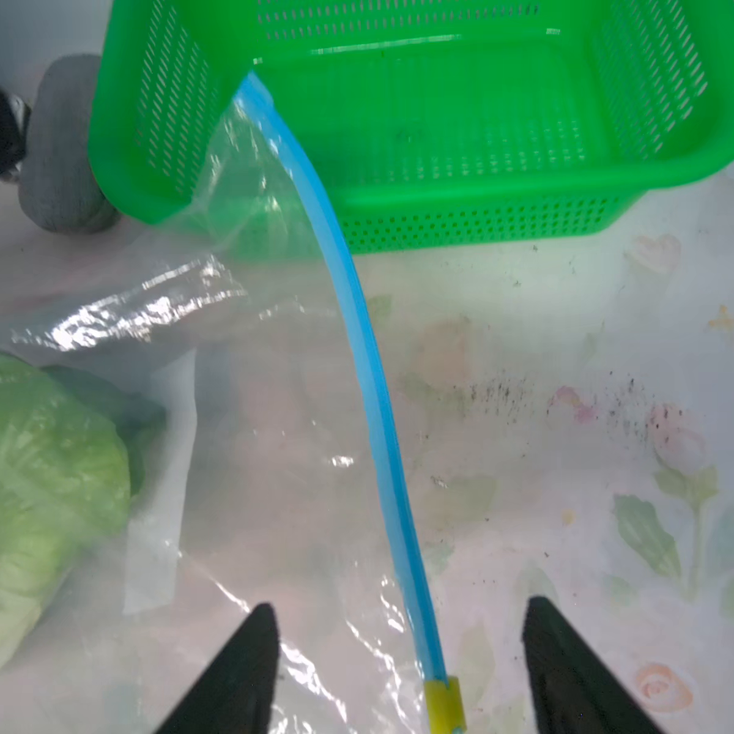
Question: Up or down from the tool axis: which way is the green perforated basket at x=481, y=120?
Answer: up

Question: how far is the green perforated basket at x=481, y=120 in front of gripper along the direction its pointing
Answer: 33.7 centimeters

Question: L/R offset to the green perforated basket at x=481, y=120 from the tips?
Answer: right by 7.2 centimeters

